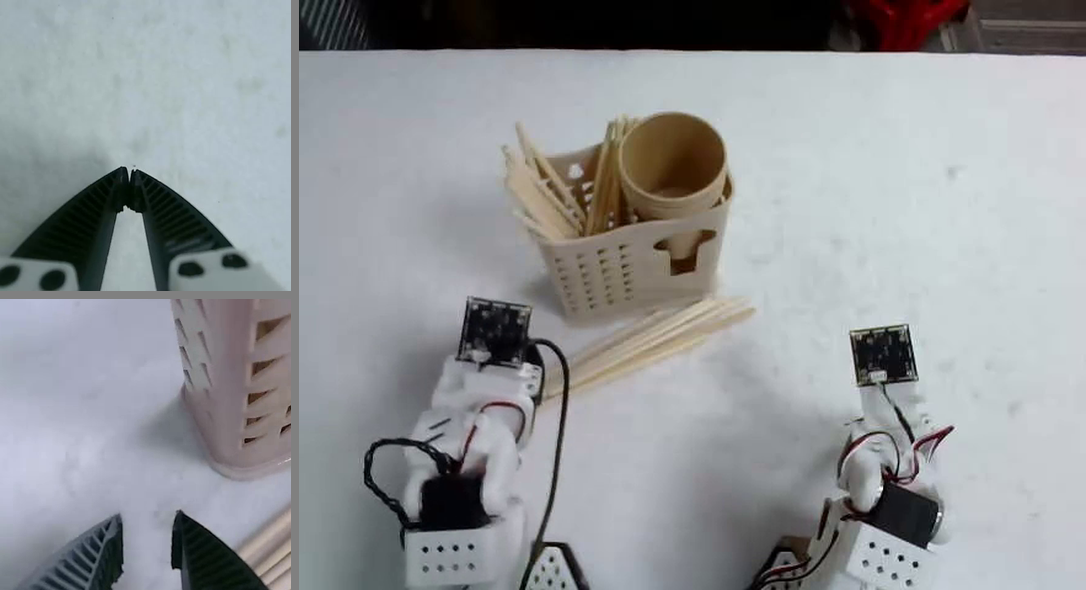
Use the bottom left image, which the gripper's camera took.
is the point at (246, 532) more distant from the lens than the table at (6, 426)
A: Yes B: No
B
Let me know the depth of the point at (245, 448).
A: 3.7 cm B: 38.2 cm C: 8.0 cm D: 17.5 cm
D
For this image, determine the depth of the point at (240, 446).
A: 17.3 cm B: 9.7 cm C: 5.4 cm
A
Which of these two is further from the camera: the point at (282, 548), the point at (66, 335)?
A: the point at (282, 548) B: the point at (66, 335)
B
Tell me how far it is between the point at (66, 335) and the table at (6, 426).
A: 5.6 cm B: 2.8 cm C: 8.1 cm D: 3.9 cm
C
